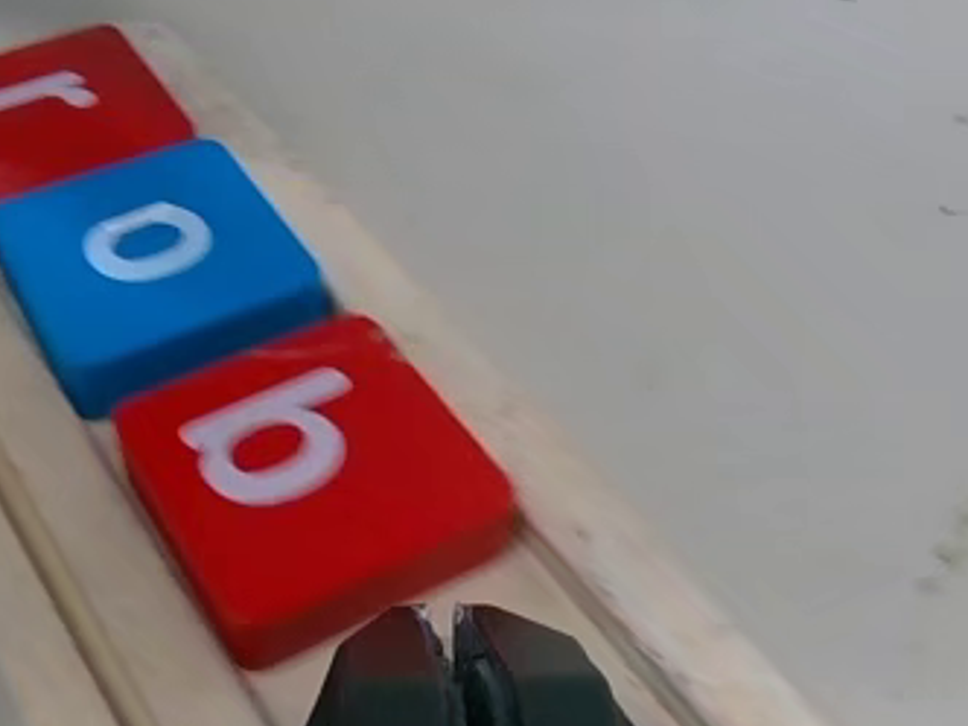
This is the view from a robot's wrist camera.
Prompt: I'm about to grab the blue block near 153,266. How wide is it in mm? Tell me briefly.
Response: In reality, the blue block near 153,266 is 31 mm wide.

Prompt: Find the distance between the blue block near 153,266 and the camera. Report lengths in mm. Tell me briefly.
Response: In camera coordinates, the blue block near 153,266 has a depth of 131 mm.

